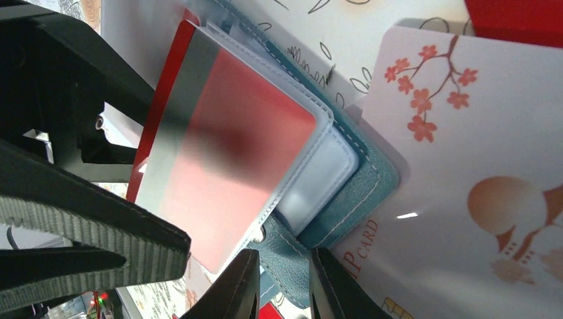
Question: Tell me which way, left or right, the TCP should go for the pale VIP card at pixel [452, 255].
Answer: Looks like right.

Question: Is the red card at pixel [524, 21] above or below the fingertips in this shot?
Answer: The red card at pixel [524, 21] appears above the fingertips in the shot.

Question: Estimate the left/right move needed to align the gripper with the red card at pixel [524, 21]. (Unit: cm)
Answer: From here, 4.1 cm right.

